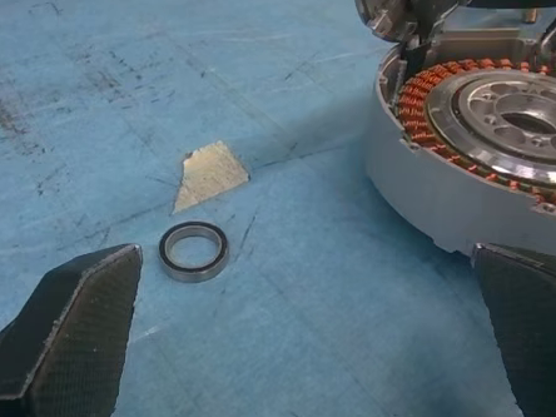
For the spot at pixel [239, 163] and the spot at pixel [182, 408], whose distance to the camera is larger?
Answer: the spot at pixel [239, 163]
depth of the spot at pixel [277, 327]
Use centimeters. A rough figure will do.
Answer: ~12 cm
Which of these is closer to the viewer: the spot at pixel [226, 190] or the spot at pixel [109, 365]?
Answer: the spot at pixel [109, 365]
